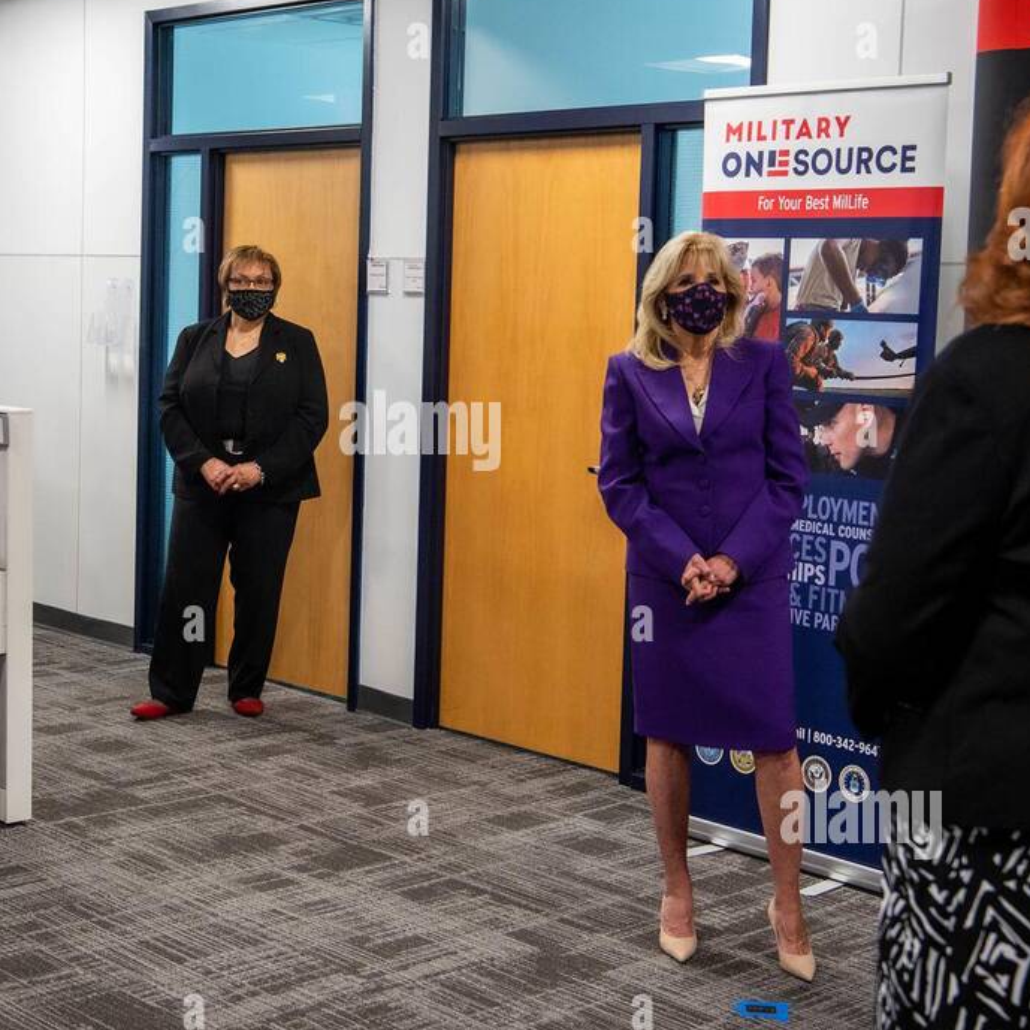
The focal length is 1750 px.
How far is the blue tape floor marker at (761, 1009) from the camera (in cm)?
325.2
